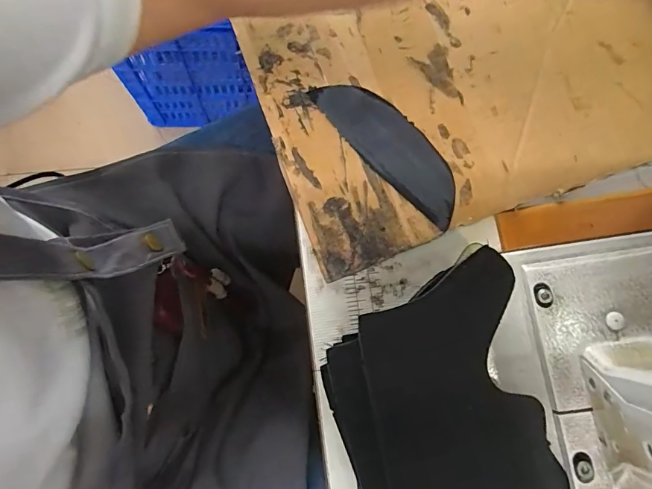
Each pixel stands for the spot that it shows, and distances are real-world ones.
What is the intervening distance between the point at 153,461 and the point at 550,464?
1.037ft

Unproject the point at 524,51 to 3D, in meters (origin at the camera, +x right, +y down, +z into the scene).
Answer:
(0.162, -0.158, 0.342)

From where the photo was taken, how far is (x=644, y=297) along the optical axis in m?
0.287

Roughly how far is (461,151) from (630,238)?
136 mm

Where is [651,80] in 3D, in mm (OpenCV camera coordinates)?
(268, -135, 344)

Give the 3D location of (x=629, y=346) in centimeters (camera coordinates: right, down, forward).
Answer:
(20.0, 6.8, 27.6)

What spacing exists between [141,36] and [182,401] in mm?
307

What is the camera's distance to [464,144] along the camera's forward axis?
12.72 inches

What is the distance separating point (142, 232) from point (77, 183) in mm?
153

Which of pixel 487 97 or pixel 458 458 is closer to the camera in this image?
pixel 458 458

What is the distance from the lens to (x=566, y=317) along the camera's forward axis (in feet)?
0.944

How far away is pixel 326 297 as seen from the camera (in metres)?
0.303

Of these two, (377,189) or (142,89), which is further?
(142,89)

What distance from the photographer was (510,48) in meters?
0.343

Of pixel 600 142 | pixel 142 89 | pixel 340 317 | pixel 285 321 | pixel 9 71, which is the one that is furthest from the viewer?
pixel 142 89

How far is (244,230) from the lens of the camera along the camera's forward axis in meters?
0.491

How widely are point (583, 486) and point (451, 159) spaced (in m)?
0.237

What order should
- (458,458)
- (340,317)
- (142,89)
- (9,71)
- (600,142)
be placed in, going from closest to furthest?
(9,71) → (458,458) → (340,317) → (600,142) → (142,89)

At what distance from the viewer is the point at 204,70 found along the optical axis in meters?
0.927

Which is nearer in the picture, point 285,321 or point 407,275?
point 407,275

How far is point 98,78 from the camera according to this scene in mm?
1003

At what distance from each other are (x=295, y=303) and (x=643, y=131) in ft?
1.259

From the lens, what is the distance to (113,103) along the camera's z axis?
3.553ft
